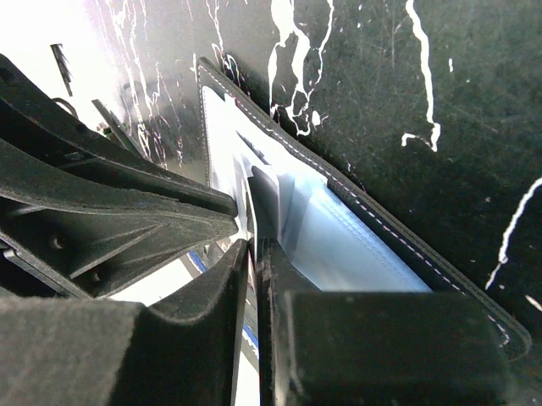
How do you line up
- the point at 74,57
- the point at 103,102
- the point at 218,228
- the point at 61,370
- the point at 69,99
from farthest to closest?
the point at 69,99 → the point at 74,57 → the point at 103,102 → the point at 218,228 → the point at 61,370

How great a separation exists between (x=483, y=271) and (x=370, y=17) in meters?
0.07

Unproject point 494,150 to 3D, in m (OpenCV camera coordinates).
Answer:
(0.049, -0.012, 0.072)

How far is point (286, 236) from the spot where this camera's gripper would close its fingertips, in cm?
1.8

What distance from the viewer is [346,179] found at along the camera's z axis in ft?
0.37

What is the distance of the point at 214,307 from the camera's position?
7.0cm

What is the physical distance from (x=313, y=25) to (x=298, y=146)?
40 millimetres

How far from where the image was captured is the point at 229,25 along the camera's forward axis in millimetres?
134

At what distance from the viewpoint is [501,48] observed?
6.4cm

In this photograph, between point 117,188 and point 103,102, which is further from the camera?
point 103,102

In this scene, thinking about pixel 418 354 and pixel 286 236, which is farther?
pixel 286 236

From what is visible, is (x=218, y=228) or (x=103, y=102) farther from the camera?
(x=103, y=102)

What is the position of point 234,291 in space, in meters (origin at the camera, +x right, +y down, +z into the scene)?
(-0.011, 0.025, 0.096)

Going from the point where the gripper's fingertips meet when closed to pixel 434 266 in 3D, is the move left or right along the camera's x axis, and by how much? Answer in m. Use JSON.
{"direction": "right", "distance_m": 0.055}

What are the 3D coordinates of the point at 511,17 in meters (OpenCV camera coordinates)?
(0.044, -0.035, 0.061)

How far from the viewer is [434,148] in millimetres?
83

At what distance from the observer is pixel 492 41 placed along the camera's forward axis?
65mm

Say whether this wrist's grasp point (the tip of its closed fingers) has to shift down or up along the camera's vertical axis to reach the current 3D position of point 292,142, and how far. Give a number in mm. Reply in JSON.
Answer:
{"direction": "up", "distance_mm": 41}

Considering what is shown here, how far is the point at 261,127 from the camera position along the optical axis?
138 mm

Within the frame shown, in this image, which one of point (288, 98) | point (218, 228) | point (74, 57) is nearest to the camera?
point (288, 98)

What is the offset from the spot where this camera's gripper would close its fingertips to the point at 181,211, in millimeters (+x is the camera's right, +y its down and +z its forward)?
(-33, -14, 3)

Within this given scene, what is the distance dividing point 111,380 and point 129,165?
138 millimetres

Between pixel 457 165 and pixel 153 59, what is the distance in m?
0.20

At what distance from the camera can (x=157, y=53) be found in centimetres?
20.7

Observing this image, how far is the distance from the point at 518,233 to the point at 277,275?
0.197ft

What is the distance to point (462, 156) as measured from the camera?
7.8 cm

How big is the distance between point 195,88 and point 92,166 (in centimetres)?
7.0
